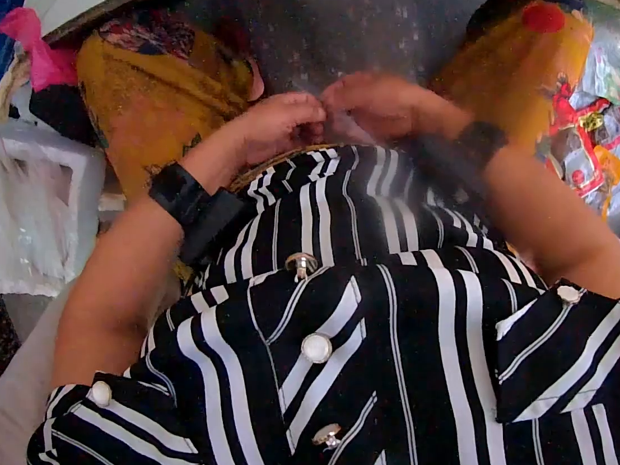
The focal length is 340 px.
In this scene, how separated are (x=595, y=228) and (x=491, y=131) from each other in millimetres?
127

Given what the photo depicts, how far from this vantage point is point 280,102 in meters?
0.32

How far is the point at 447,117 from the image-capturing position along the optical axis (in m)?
0.29

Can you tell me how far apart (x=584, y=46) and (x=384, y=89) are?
0.22 meters

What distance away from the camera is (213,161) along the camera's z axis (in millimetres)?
290

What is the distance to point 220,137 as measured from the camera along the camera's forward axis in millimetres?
299

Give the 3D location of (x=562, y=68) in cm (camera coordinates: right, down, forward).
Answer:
(23.2, -17.0, 23.8)

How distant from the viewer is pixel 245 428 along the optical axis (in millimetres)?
119

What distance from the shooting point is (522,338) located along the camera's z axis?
123 millimetres

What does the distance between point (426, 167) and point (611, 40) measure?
0.83 metres

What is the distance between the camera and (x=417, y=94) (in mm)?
301

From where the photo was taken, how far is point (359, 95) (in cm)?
32.0

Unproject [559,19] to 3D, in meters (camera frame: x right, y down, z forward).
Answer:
(0.228, -0.224, 0.224)

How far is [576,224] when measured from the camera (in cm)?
21.1

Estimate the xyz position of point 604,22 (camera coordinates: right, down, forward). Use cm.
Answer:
(68.5, -57.0, 49.4)
